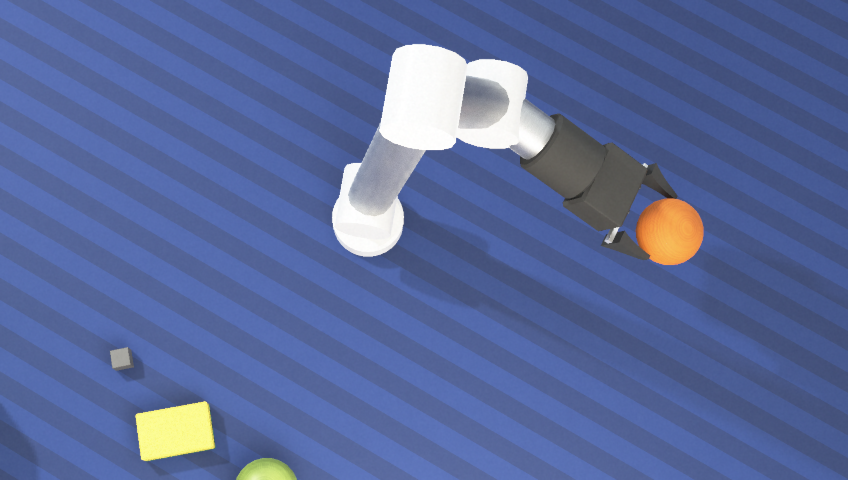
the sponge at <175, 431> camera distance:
1.49 m
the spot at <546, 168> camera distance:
1.33 m
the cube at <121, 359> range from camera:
1.52 m
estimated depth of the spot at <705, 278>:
1.60 m
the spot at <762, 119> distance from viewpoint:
1.65 m
